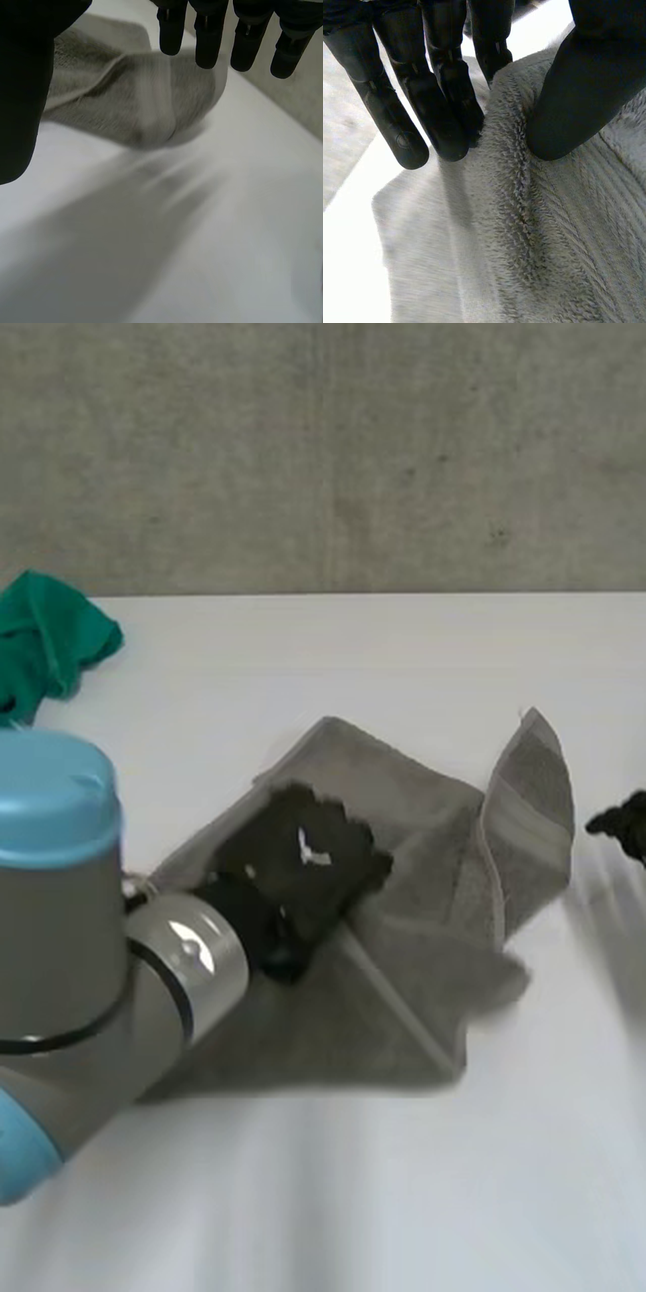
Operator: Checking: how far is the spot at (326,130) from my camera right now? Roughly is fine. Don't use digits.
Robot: Sixty-one centimetres
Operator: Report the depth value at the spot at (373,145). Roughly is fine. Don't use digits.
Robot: Sixty-seven centimetres
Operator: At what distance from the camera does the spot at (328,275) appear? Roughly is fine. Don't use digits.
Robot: Thirty-six centimetres
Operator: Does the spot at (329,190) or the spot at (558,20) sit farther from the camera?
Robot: The spot at (329,190)
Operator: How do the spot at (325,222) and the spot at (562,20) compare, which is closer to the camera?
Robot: The spot at (562,20)
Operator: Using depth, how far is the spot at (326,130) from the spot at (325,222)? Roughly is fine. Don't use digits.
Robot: Twenty-two centimetres
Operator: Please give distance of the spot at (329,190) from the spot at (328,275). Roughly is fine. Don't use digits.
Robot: Twenty-nine centimetres
